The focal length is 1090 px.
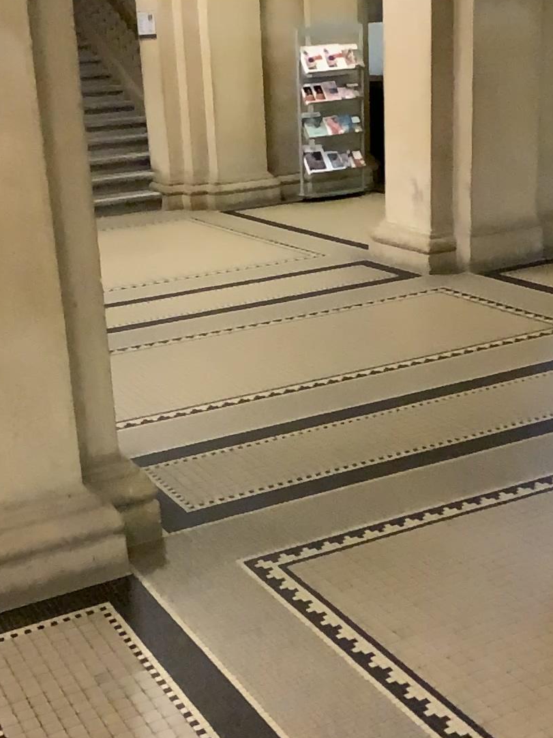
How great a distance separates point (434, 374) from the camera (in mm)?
5002

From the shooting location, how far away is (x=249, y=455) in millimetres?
4213

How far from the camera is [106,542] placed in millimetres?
3292

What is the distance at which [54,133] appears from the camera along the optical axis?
3.02 meters

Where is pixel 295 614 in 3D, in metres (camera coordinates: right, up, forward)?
(0.05, -0.70, 3.08)

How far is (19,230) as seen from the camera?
120 inches

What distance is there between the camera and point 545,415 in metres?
4.49

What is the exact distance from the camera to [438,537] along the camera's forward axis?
350 cm

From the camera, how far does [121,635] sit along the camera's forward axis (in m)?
3.02

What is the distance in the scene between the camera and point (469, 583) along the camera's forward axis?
3.19 m
